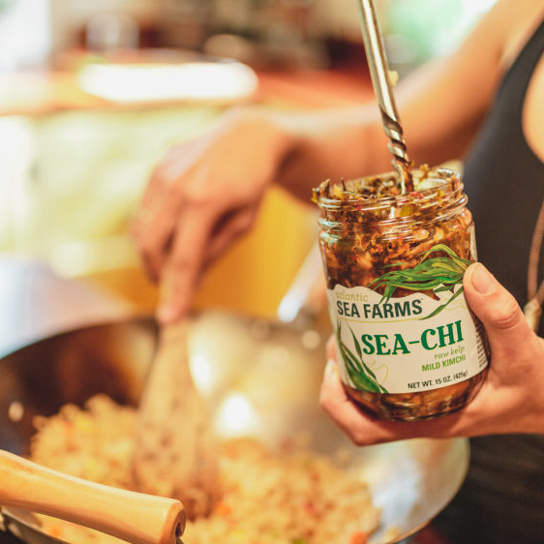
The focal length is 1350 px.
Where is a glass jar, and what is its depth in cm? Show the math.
Pixel: (402, 293)
Edges: (383, 174), (421, 418)
Size in pixels = sqrt((421 - 383)^2 + (418 - 174)^2) = 247 px
Real size ≈ 12.5 cm
Distance = focal length * real size / size in pixels = 1350 * 12.5 / 247 = 68.3 cm
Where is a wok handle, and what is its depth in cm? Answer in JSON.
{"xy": [82, 501], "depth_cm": 69.7}
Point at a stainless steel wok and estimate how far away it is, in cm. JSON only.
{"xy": [241, 404], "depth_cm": 105.4}
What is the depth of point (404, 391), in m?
0.691
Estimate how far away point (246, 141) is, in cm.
100.9
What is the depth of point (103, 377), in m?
1.036
